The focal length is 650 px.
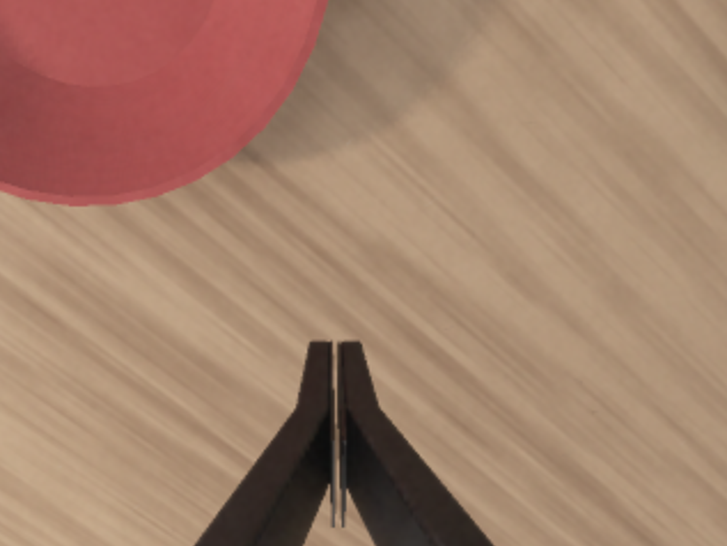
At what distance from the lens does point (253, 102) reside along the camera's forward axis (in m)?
0.19

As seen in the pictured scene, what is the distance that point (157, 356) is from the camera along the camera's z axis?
24.3 centimetres

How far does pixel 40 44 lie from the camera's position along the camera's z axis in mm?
200

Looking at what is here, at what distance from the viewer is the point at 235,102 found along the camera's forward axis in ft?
0.64

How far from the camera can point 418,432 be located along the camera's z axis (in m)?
0.26
